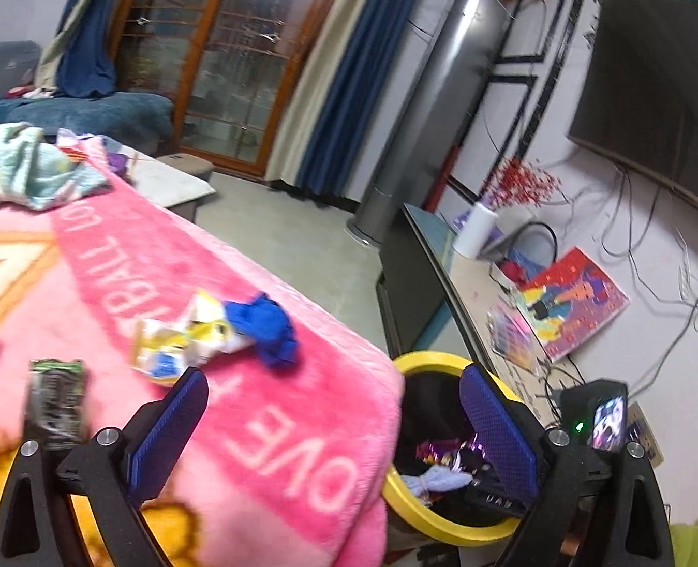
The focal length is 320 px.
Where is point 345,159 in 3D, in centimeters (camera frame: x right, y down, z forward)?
(-1.7, -84.3, 204.9)

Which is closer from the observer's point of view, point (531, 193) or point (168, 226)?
point (168, 226)

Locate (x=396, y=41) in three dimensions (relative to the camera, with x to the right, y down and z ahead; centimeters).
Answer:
(33.0, -154.5, 158.9)

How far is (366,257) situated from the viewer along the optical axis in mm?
1833

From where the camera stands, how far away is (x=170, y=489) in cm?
13.9

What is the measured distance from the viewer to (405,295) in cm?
114.1

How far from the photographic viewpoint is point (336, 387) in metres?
0.260

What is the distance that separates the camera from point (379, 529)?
21.6 centimetres

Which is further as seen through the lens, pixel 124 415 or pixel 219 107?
pixel 219 107

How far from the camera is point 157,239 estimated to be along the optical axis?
32.7 cm

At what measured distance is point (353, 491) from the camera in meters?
0.187

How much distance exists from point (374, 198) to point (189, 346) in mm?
1831

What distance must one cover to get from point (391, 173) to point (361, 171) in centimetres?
41.3

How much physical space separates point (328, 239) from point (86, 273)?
1.643 m

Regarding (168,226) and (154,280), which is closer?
(154,280)

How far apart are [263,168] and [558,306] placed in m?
2.107

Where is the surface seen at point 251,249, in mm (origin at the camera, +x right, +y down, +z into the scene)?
(-464, -165, 1463)

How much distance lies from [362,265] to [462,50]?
4.645ft

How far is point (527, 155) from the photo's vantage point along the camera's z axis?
1212 millimetres

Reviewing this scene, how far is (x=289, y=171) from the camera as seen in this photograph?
204.0 cm

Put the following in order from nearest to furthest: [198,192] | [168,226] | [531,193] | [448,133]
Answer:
[168,226] → [198,192] → [531,193] → [448,133]

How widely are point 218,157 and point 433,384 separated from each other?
234.7 cm

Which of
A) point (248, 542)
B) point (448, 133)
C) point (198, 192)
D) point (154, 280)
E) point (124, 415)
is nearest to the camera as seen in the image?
point (248, 542)
